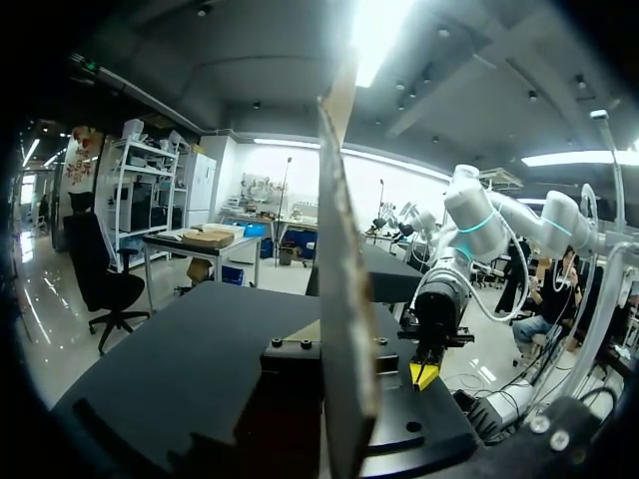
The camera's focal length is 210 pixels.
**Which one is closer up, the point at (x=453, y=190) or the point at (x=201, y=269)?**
The point at (x=453, y=190).

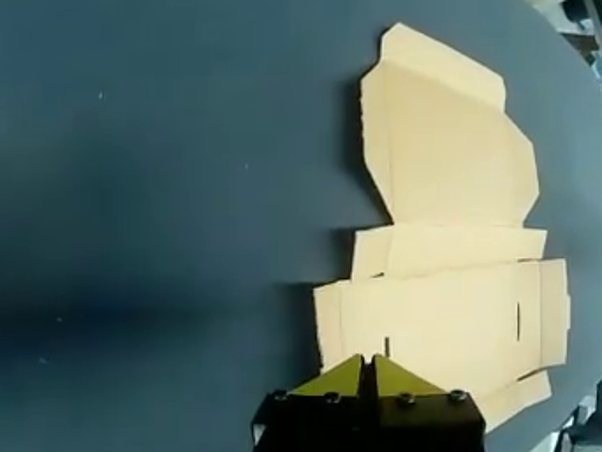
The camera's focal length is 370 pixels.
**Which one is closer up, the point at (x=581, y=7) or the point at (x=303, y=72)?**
The point at (x=303, y=72).

